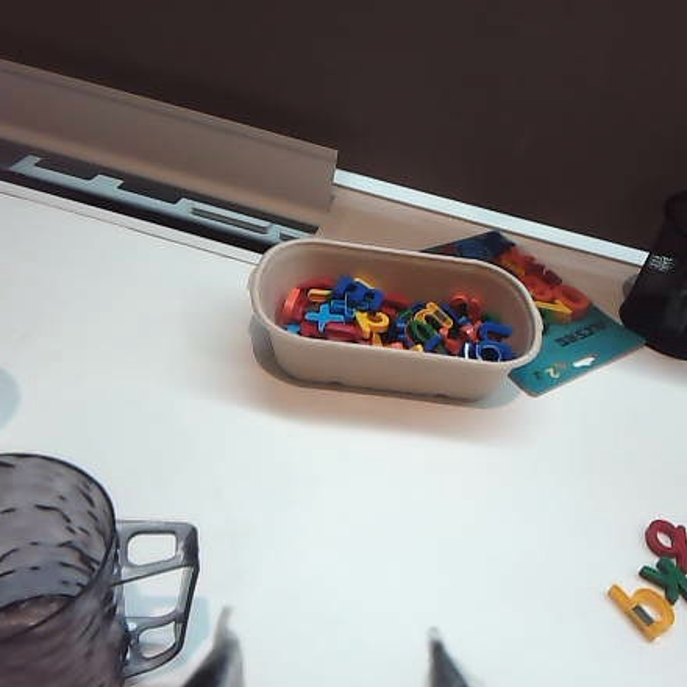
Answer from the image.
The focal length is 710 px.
1. In this image, is the mug located at (19, 601) less than 11 cm from the tips of the fingers? Return a boolean.
False
